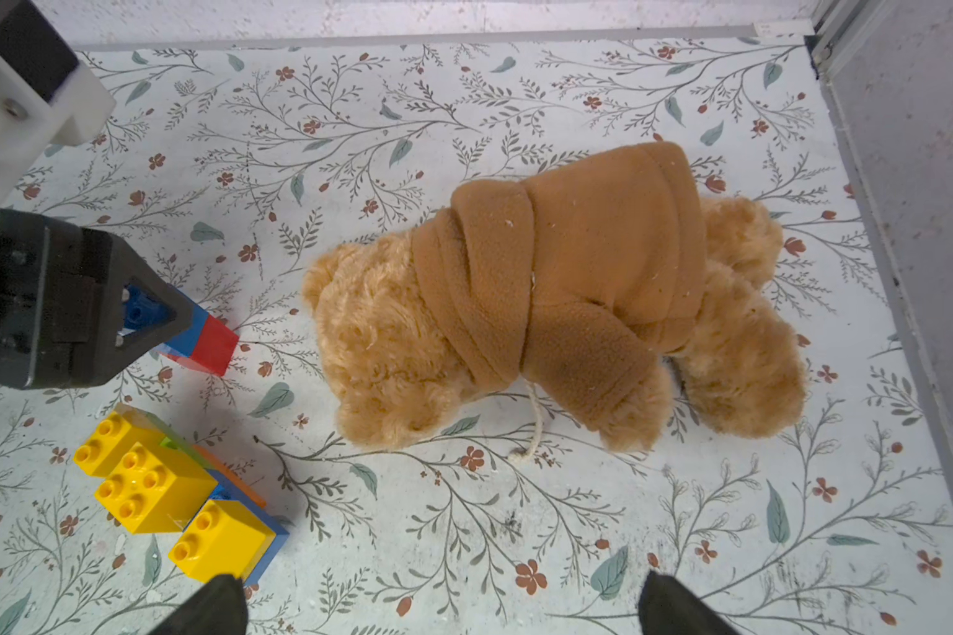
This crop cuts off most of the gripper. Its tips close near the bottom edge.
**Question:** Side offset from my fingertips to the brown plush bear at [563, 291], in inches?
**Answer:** 2.2 right

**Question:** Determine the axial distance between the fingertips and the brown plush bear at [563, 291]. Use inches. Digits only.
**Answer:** 5.4

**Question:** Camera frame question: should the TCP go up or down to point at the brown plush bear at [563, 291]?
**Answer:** up

